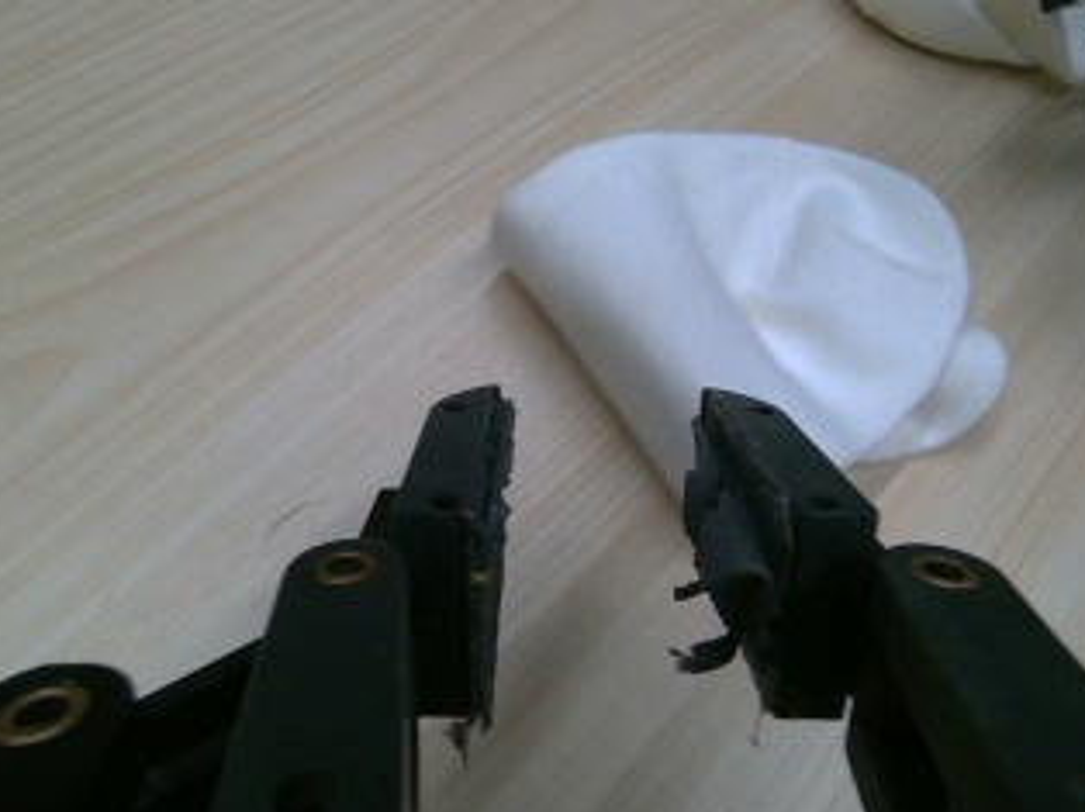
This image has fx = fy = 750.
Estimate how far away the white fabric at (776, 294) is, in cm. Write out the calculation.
Real span: about 8.6 cm
Edge pixels: (557, 326), (964, 267)
Apparent span = sqrt((964 - 557)^2 + (326 - 267)^2) = 411 px
Depth = focal length * real span / apparent span = 750 * 8.6 / 411 = 15.7 cm
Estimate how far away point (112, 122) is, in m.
0.187
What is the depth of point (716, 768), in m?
0.123
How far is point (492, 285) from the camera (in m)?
0.170
